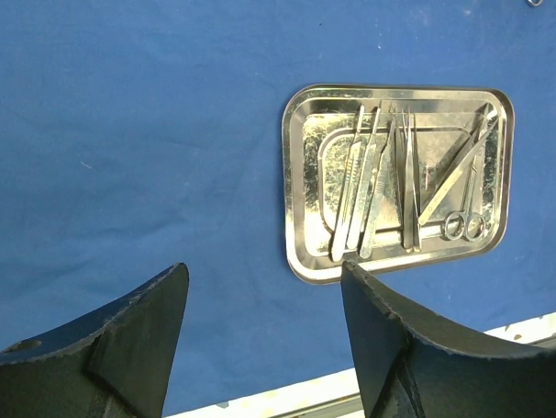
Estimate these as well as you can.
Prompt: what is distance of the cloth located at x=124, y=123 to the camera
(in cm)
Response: 25.0 cm

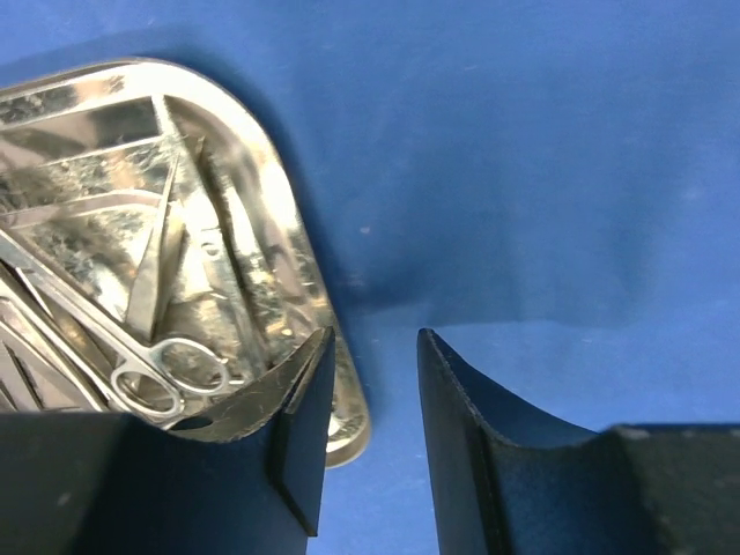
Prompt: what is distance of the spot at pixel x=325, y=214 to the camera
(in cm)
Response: 13.5 cm

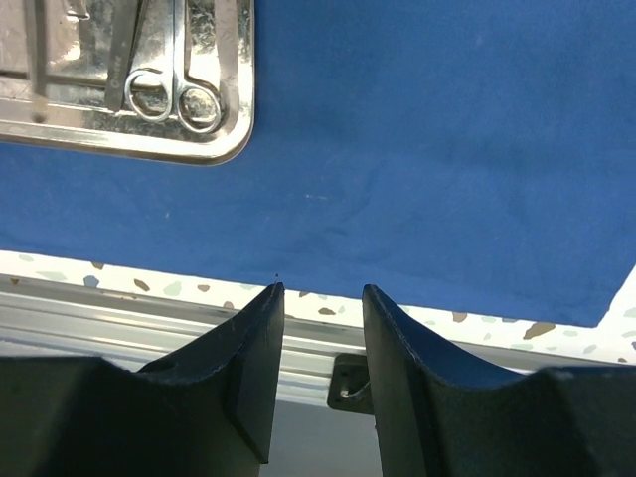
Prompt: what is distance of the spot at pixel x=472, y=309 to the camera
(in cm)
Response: 28.7 cm

